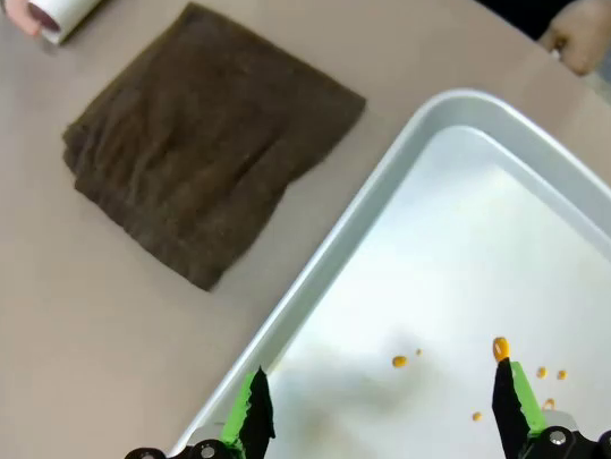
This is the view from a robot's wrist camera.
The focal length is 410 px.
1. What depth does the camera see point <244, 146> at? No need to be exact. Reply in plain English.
I'd say 0.26 m.
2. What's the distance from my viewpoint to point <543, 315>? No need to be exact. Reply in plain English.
0.24 m or so.
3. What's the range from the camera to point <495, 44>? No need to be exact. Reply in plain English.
I'd estimate 0.29 m.
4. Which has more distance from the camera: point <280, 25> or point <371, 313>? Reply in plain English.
Point <280, 25> is the more distant one.
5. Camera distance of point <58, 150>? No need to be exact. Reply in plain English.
The depth is 0.27 m.
